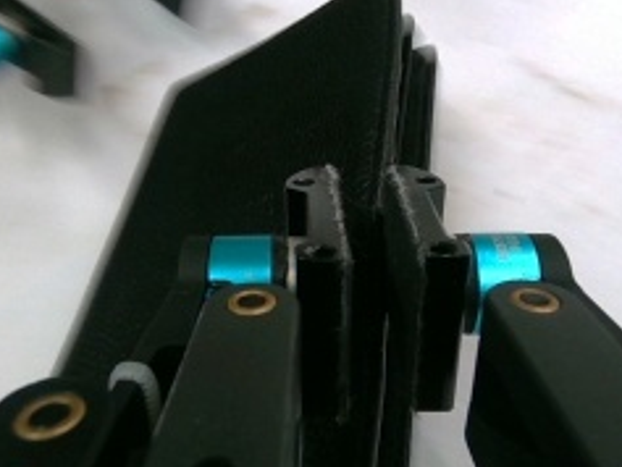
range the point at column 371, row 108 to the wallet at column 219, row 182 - 4.3 centimetres
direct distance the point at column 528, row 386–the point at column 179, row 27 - 22.8 centimetres
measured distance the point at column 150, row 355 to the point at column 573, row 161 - 14.1 centimetres
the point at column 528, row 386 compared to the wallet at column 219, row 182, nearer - the point at column 528, row 386
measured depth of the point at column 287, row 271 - 7.7 centimetres
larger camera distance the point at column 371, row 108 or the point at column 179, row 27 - the point at column 179, row 27
